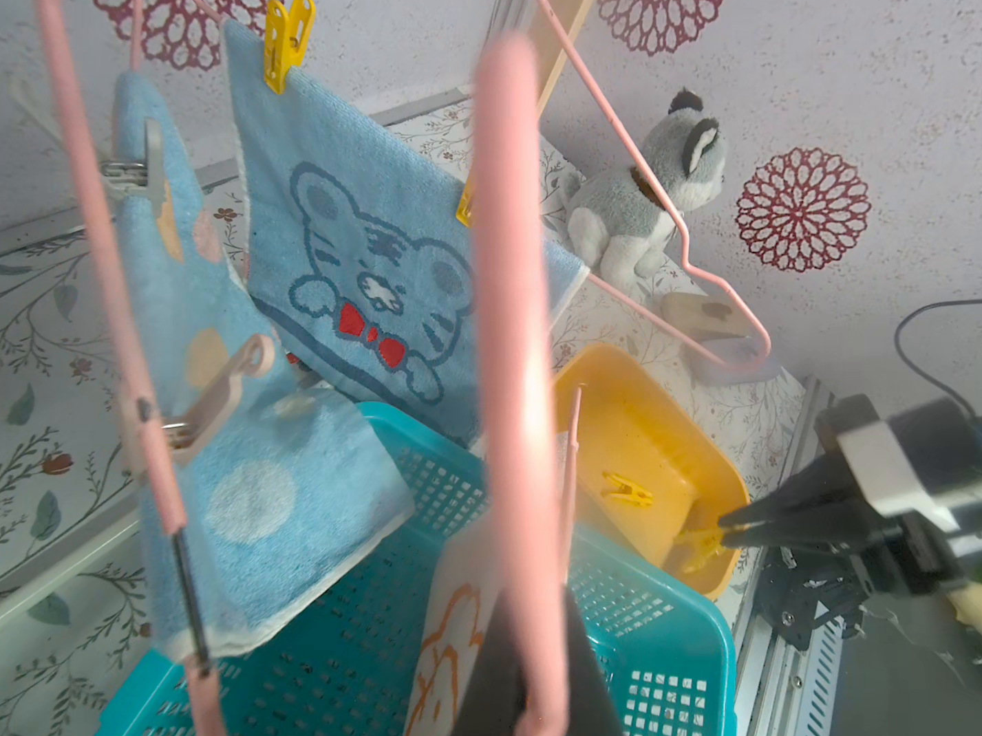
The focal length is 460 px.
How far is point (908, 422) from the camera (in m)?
0.194
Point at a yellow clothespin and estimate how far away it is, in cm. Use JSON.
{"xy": [286, 27], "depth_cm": 25.2}
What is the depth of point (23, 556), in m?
0.302
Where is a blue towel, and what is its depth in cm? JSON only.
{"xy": [296, 492], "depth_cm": 27.7}
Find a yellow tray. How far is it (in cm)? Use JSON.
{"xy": [640, 440], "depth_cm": 54.9}
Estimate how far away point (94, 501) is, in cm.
32.8
